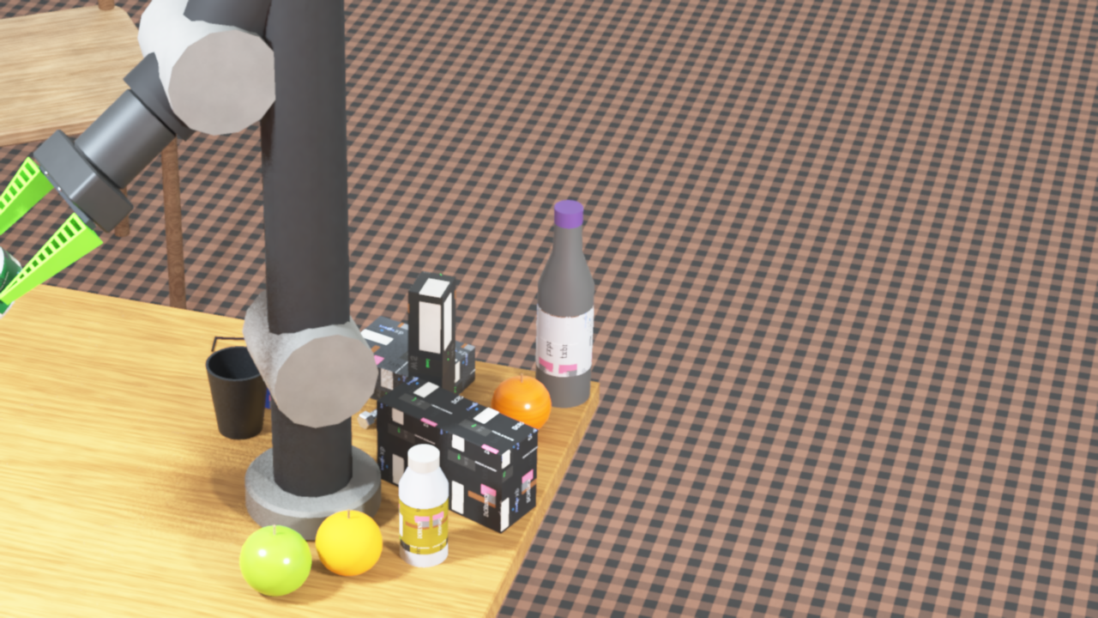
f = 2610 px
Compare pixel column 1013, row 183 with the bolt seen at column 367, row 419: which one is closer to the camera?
the bolt seen at column 367, row 419
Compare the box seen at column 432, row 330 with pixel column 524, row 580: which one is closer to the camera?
the box seen at column 432, row 330
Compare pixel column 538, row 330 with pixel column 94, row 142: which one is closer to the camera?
pixel column 94, row 142
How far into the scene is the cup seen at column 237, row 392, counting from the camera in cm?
roughly 270 cm
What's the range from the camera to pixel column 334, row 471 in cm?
roughly 259 cm
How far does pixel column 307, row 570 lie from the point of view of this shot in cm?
roughly 250 cm
